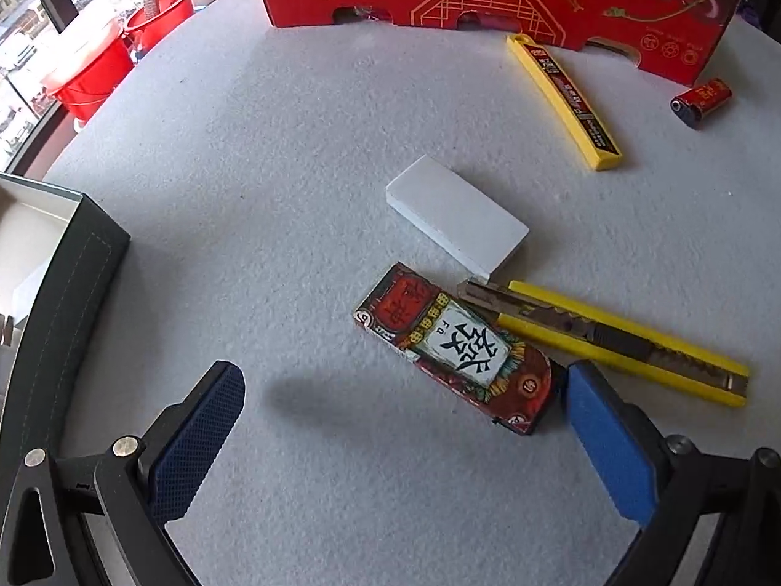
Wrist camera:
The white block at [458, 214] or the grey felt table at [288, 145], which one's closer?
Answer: white block
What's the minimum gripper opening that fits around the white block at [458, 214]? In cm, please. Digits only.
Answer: 2.5
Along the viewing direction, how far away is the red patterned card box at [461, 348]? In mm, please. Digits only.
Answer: 107
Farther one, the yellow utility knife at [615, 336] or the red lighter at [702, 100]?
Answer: red lighter
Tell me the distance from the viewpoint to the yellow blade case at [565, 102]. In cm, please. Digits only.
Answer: 15.4
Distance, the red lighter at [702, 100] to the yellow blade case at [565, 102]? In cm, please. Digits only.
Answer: 10.3
